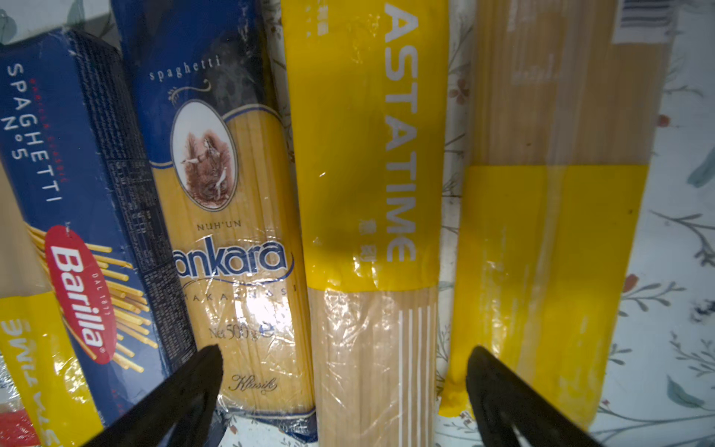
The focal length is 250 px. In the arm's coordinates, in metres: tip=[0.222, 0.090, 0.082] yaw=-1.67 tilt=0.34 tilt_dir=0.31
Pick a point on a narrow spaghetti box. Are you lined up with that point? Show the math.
Narrow spaghetti box: at (75, 163)
Where the gripper would land: (353, 300)
Gap right in the image ≈ -0.152 m
Gap up in the image ≈ 0.071 m
Image right, in the arm's axes = (cos(yaw), sin(yaw)) = (cos(-1.67), sin(-1.67)) = (-0.099, -0.995)
Image up, in the arm's axes = (-sin(yaw), cos(yaw)) = (0.995, -0.099)
Move = gap right * image right + gap up * image up = -0.152 * (-0.099, -0.995) + 0.071 * (0.995, -0.099) = (0.086, 0.144) m
Goal = tip + move = (0.222, 0.090) + (0.086, 0.144) = (0.308, 0.234) m
Distance to move = sqrt(0.086^2 + 0.144^2) = 0.168 m
Lined up (within 0.02 m)? 0.168 >= 0.02, so no
